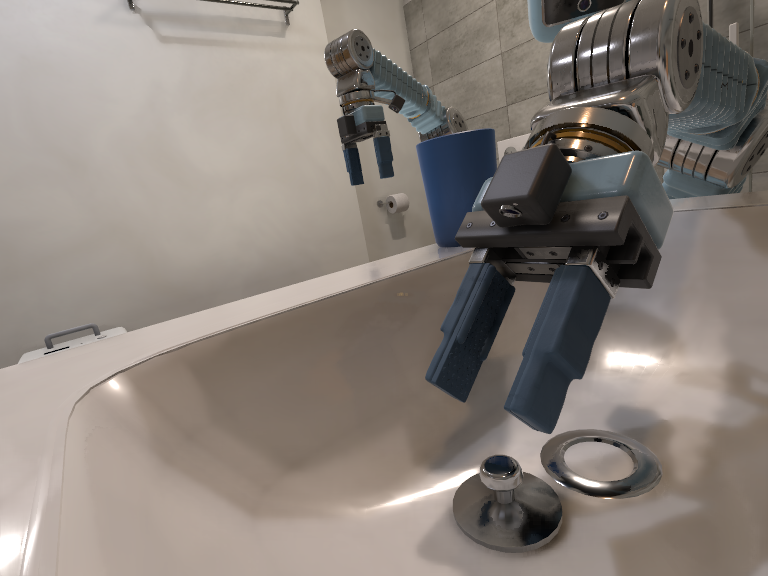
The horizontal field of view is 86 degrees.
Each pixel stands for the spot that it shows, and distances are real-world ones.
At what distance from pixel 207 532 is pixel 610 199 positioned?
21.6cm

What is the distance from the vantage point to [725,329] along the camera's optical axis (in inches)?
11.85

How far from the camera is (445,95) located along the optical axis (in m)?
2.44

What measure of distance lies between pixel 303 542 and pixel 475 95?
8.083ft

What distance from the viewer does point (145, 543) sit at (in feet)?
0.38

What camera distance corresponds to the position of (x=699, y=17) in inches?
9.70

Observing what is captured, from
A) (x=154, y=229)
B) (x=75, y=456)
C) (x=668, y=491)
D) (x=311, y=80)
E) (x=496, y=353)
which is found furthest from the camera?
(x=311, y=80)

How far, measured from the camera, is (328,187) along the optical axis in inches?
85.30

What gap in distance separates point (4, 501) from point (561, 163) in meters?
0.24

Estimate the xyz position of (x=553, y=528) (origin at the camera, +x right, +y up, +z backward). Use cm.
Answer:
(7.6, -10.8, -18.5)

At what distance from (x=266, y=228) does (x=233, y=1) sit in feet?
3.17

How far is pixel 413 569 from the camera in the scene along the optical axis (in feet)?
0.58

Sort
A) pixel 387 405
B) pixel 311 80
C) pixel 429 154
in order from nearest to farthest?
1. pixel 387 405
2. pixel 429 154
3. pixel 311 80

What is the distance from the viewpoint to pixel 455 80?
7.739 feet

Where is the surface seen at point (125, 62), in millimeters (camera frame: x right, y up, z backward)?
(-1005, 876, -1609)

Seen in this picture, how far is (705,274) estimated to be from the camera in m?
0.33

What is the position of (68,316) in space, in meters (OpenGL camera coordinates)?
(-1.186, -0.107, -1.557)

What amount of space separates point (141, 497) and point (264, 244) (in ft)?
6.32

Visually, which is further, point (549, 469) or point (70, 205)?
point (70, 205)

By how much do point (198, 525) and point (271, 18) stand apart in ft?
7.46

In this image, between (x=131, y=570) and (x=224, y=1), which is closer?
(x=131, y=570)

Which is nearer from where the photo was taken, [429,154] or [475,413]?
[475,413]

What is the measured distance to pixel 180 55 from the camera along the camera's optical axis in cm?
171.9
